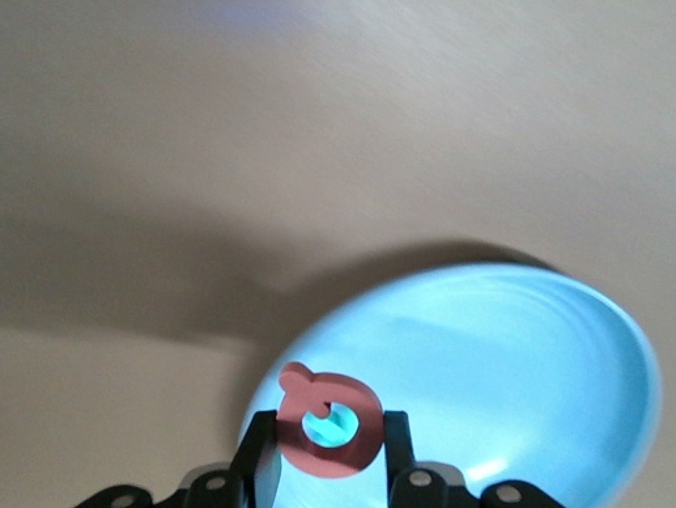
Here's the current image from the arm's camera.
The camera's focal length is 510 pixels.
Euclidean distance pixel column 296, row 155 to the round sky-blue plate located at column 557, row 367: 6.4 in
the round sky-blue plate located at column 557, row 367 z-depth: 9.5 in
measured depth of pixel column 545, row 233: 8.4 in
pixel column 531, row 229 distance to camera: 8.3 in
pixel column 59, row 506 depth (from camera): 9.8 in
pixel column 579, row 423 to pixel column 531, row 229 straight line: 4.6 in
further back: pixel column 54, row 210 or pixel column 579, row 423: pixel column 579, row 423
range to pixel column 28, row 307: 8.0 in
